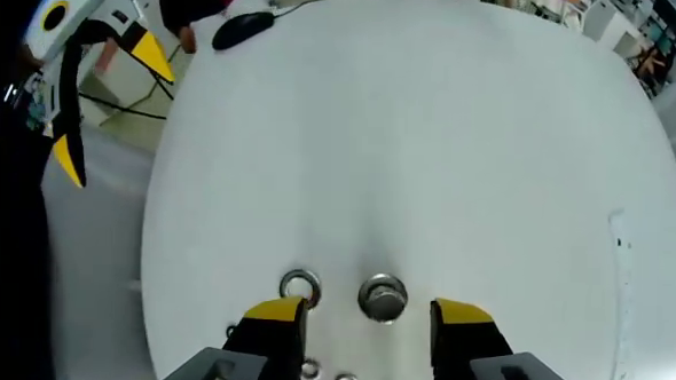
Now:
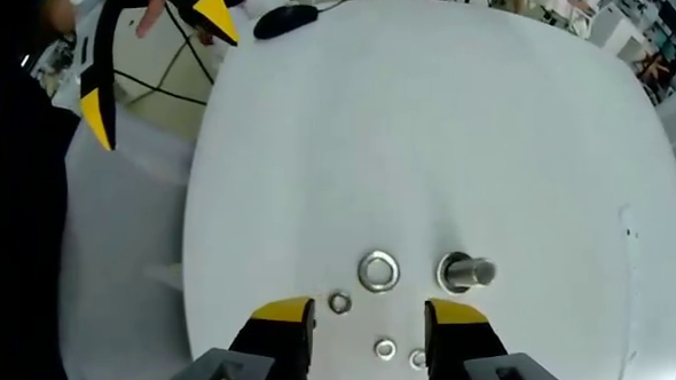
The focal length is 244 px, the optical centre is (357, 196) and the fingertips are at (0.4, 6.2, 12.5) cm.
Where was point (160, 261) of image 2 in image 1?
[126, 271]
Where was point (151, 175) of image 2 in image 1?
[114, 189]
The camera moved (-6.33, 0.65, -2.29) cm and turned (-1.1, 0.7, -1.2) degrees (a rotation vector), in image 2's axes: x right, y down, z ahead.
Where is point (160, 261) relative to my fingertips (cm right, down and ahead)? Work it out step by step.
In image 1: (126, 271)
Lens distortion: too large to triangulate
Depth by eye ≈ 19.9 cm
Right of the camera ≈ -21.9 cm
Down from the camera ≈ 7.3 cm
Offset = (right, down, depth) - fingertips = (-21.9, 7.3, 19.9) - (0.4, 6.2, 12.5) = (-22.3, 1.1, 7.4) cm
Between the fingers? no
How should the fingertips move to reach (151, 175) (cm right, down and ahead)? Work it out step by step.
In image 1: (114, 189)
Lens distortion: too large to triangulate
Depth by eye ≈ 20.1 cm
Right of the camera ≈ -23.2 cm
Down from the camera ≈ -2.4 cm
Offset = (right, down, depth) - fingertips = (-23.2, -2.4, 20.1) - (0.4, 6.2, 12.5) = (-23.6, -8.6, 7.6) cm
Between the fingers? no
